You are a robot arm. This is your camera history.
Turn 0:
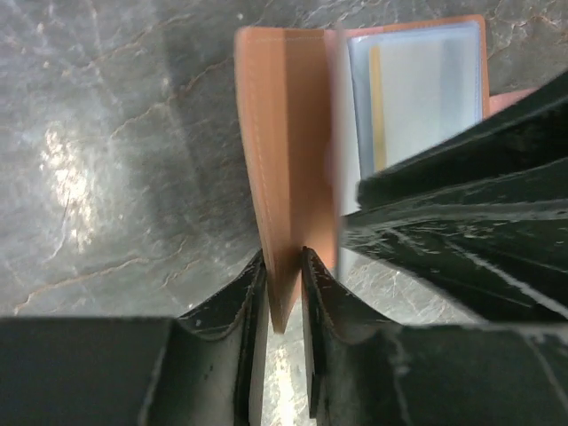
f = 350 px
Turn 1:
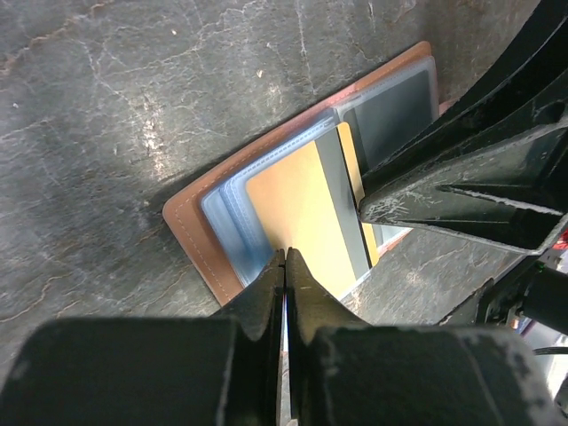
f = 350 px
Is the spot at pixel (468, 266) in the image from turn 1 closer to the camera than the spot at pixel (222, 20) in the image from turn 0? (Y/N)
N.
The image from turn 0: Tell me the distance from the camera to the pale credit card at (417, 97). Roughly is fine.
16cm.
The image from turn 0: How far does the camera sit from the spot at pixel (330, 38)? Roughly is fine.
15cm.
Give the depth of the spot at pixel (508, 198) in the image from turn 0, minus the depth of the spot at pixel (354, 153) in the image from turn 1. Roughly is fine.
-8cm.
